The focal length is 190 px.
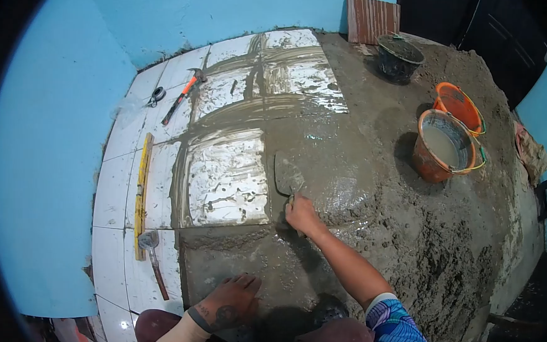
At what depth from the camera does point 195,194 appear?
2.241 ft

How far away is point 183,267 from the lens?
0.604 metres

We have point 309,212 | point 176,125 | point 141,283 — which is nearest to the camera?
point 309,212

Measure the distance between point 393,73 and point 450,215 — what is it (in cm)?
74.0

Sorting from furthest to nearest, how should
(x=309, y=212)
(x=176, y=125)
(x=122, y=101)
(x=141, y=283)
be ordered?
1. (x=122, y=101)
2. (x=176, y=125)
3. (x=141, y=283)
4. (x=309, y=212)

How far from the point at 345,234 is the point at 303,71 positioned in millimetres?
761

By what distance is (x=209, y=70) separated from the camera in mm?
972

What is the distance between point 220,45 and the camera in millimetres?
1087

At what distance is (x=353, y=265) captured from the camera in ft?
1.108

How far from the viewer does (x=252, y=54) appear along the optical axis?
971 mm

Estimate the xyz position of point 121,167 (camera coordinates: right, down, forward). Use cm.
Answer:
(-83.6, -2.9, 81.1)

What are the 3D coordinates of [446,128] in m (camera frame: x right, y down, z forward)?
(0.701, -0.185, 0.532)

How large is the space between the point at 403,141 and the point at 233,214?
75.4 cm

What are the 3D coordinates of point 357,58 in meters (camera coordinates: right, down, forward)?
(0.493, -0.686, 0.936)

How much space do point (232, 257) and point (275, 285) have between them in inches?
7.06

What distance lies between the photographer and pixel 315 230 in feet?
1.425

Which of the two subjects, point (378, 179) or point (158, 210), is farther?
point (158, 210)

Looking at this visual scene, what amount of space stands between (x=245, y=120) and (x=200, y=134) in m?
0.207

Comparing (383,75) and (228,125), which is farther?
(383,75)

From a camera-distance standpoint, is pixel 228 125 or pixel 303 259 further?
pixel 228 125

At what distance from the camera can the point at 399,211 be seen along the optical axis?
587 millimetres

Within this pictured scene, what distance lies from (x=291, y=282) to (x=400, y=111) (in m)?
0.871

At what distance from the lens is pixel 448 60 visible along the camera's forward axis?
2.184 ft
